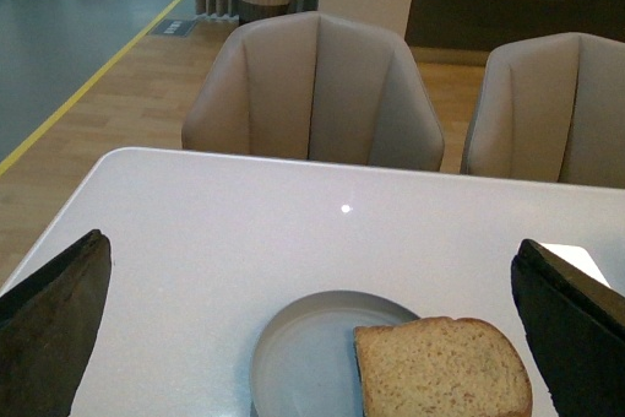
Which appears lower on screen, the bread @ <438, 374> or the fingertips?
the bread @ <438, 374>
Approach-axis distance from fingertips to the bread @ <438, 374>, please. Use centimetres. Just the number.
18.7
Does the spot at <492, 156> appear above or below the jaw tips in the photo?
above
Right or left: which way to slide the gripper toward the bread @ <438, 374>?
right
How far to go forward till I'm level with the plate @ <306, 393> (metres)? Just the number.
0.194
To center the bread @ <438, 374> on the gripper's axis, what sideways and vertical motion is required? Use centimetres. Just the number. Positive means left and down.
[-14.1, 30.8]
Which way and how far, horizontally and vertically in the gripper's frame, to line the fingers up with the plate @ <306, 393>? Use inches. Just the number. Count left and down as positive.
[-1.2, 13.6]
